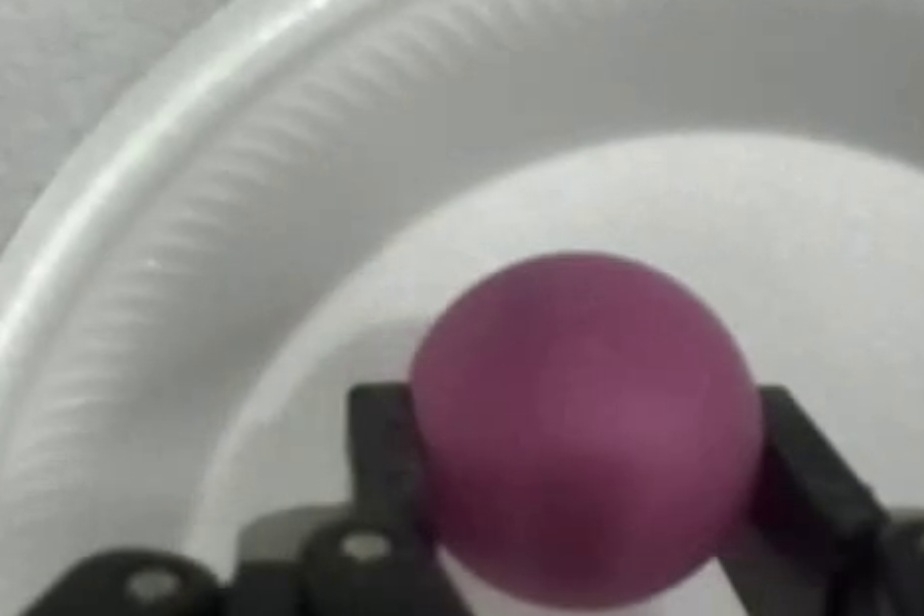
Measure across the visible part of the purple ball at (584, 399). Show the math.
True size ≈ 3.8 cm
Endpoints: (558, 255), (623, 606)
Size in the image = sqrt((623 - 558)^2 + (606 - 255)^2) = 357 px
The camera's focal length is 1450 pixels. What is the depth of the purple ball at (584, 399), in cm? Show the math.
Depth = focal length * true size / size in the image = 1450 * 3.8 / 357 = 15.4 cm
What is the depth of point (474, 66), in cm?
18.4
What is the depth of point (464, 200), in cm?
19.8
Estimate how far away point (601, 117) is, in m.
0.196
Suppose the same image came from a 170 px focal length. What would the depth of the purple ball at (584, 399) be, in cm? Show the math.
Depth = focal length * true size / size in the image = 170 * 3.8 / 357 = 1.8 cm
